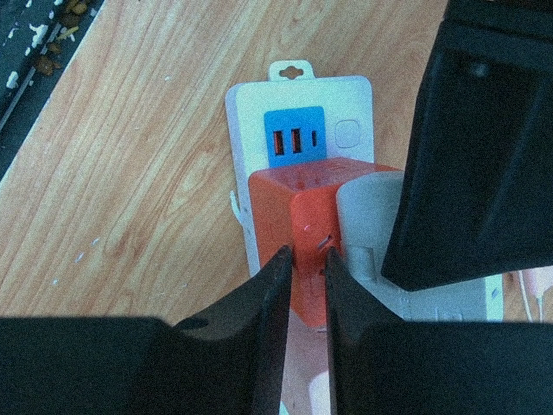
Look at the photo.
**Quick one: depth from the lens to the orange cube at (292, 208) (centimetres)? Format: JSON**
{"answer_cm": 14.1}

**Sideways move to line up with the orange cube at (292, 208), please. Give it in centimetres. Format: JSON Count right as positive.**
{"right_cm": -0.5}

